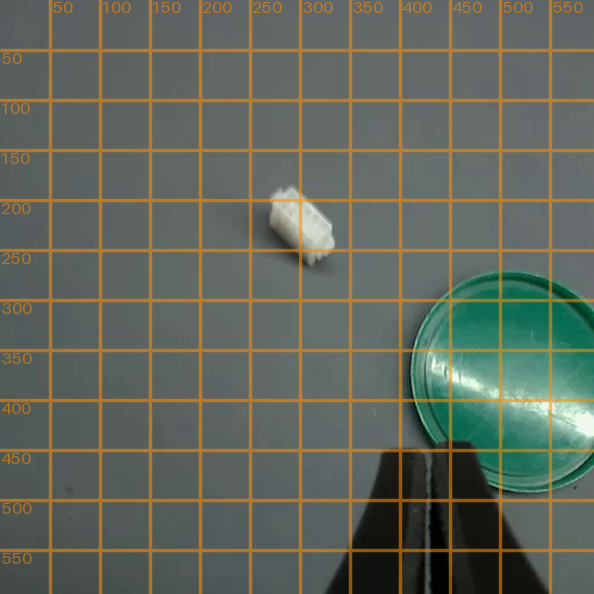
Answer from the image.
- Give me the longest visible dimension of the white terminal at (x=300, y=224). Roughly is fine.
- It's 31 mm long.
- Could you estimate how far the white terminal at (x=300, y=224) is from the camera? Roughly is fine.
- The white terminal at (x=300, y=224) sits about 282 mm away.
